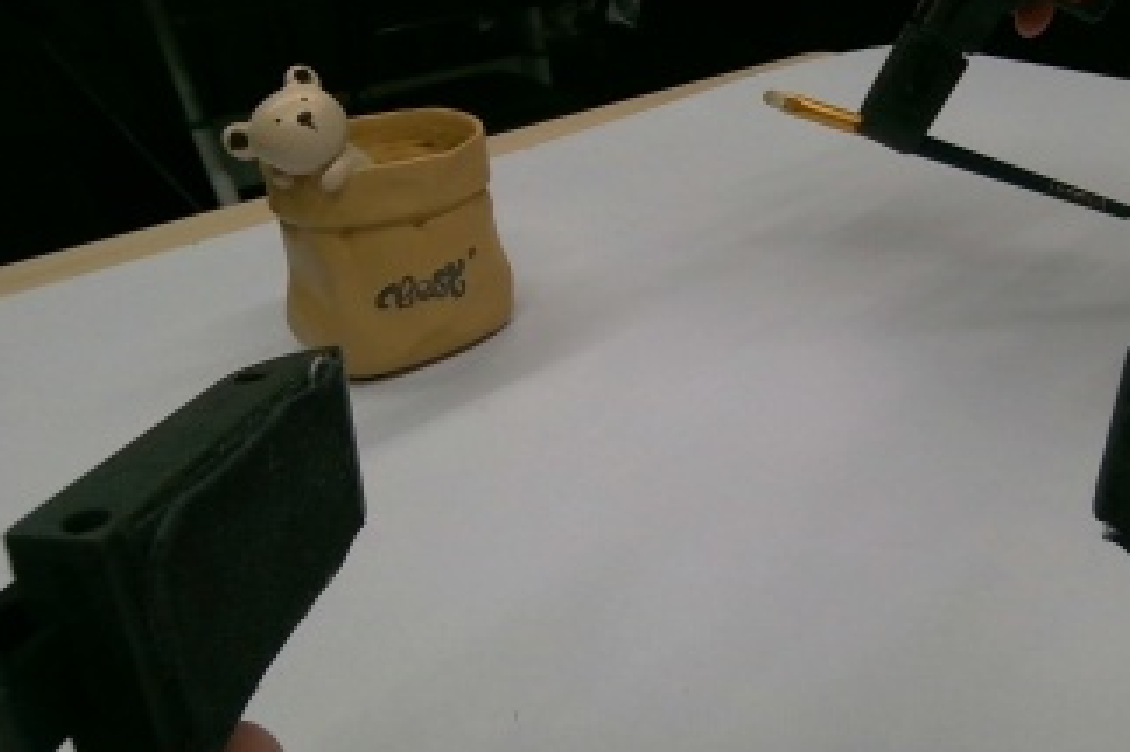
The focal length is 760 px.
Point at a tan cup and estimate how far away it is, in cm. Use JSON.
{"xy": [400, 267], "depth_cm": 26.0}
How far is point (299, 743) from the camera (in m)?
0.167
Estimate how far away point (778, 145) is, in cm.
47.5
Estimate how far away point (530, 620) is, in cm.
19.2
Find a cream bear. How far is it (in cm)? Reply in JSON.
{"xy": [292, 134], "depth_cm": 22.4}
